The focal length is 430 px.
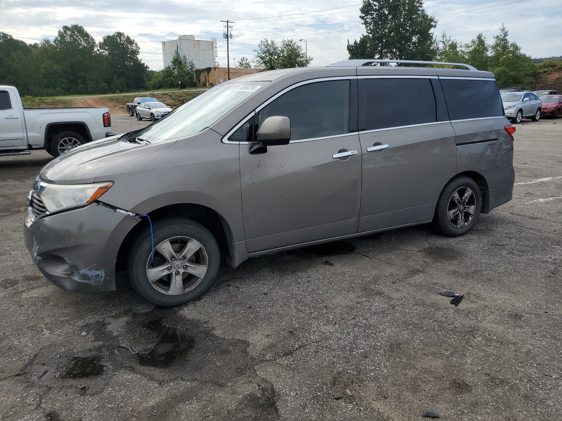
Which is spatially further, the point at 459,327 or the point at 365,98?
the point at 365,98

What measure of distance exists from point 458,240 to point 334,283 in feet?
6.71

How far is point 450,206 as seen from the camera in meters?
5.14

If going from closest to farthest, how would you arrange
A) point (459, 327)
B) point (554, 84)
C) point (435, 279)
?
1. point (459, 327)
2. point (435, 279)
3. point (554, 84)

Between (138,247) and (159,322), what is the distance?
61 cm

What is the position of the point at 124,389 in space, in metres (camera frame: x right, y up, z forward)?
(-0.94, -1.08, 2.60)

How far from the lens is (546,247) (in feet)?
16.2

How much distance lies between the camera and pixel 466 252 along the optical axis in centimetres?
482

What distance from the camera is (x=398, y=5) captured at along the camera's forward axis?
72688 millimetres

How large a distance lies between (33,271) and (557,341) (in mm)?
4646

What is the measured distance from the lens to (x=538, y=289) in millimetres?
3895

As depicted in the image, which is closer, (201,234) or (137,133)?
(201,234)

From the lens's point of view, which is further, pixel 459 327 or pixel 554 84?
pixel 554 84

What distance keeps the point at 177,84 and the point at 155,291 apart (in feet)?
270

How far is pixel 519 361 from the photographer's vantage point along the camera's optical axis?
2.83 m

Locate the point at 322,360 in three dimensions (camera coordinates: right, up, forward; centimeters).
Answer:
(27, -100, 287)

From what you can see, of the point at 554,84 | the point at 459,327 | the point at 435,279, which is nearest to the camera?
the point at 459,327

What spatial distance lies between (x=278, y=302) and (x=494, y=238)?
3108 mm

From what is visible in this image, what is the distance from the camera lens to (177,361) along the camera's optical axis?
9.45 feet

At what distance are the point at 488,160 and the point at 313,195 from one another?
2.60 m

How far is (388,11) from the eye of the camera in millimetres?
74125

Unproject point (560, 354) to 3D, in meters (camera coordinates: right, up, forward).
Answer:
(1.87, -0.97, 2.89)

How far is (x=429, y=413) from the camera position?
2379 mm
